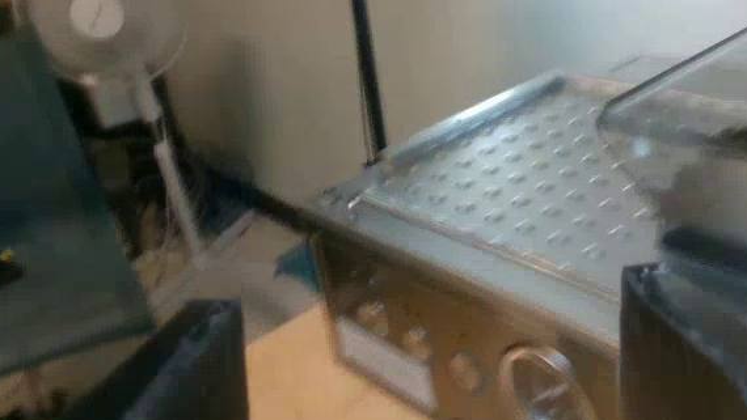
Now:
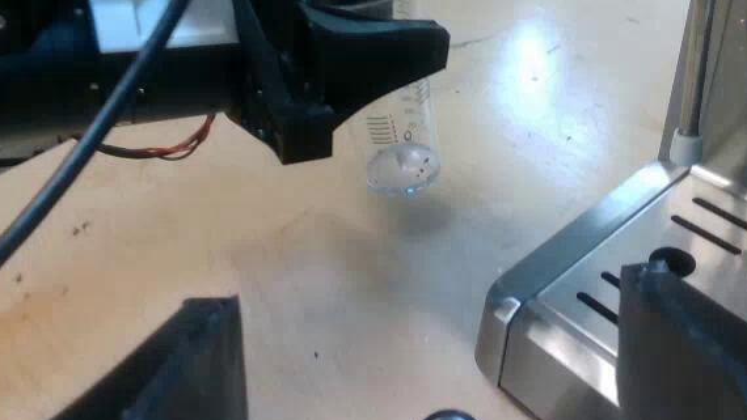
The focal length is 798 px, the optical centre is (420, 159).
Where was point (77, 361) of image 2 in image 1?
out of view
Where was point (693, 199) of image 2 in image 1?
out of view
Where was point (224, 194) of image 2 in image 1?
out of view
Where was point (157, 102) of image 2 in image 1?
out of view
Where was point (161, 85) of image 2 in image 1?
out of view
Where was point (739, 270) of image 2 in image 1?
out of view
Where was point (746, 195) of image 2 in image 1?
out of view
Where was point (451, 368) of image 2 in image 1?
out of view
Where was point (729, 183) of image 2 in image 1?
out of view
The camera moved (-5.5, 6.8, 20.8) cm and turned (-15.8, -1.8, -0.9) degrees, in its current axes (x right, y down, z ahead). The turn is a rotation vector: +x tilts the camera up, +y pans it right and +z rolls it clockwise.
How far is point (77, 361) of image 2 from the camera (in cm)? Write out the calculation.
Match in image 1: out of view, so can't triangulate
Depth ≈ 41.5 cm
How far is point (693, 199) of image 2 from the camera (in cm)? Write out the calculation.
Match in image 1: out of view, so can't triangulate
Depth ≈ 36.9 cm
